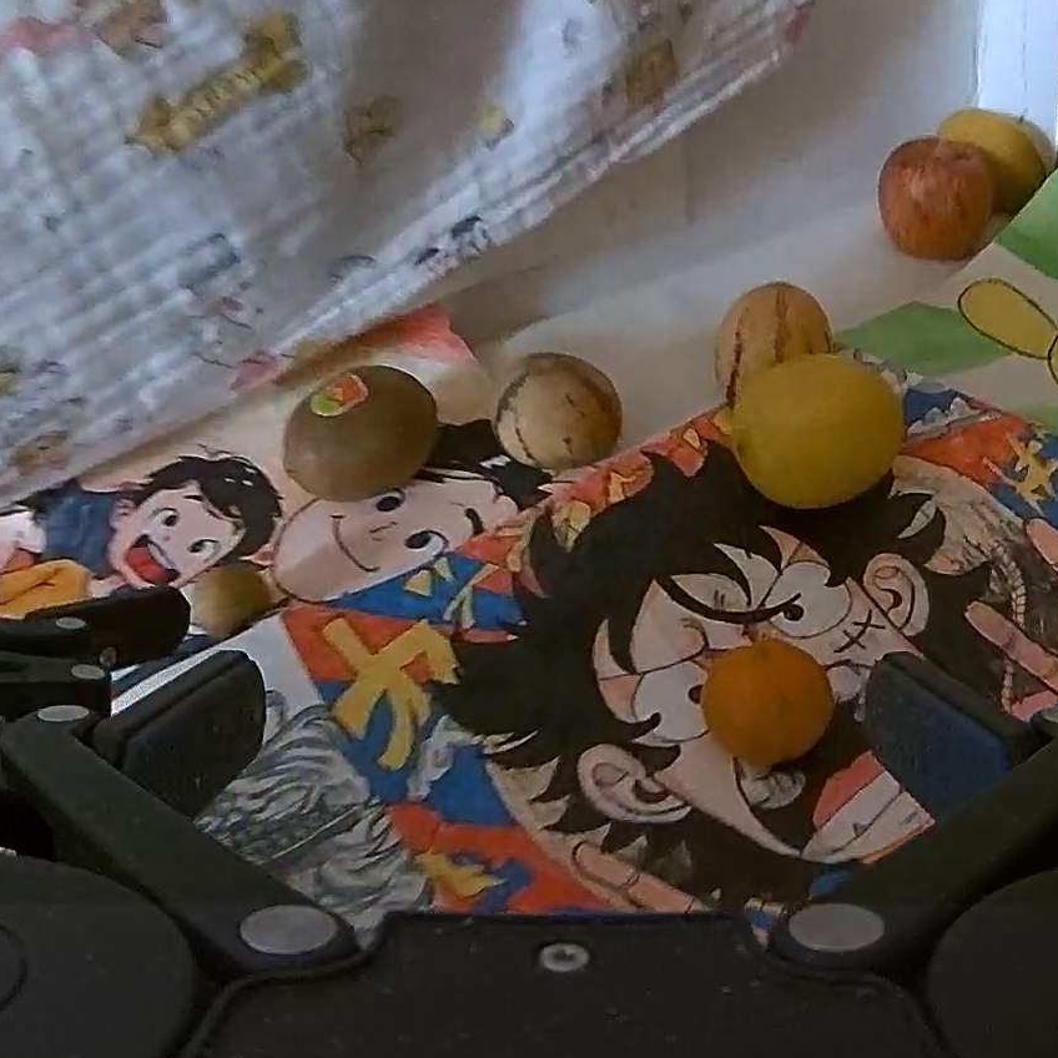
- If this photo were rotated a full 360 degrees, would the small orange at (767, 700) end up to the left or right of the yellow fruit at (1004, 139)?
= left
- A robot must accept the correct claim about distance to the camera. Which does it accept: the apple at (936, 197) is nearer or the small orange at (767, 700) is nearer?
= the small orange is nearer
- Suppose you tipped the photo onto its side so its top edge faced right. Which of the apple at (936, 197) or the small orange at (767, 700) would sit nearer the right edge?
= the apple
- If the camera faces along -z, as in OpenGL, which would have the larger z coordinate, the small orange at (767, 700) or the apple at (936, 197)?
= the small orange
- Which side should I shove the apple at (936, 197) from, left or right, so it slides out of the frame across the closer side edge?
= left
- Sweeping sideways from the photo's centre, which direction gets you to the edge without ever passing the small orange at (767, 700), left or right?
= left
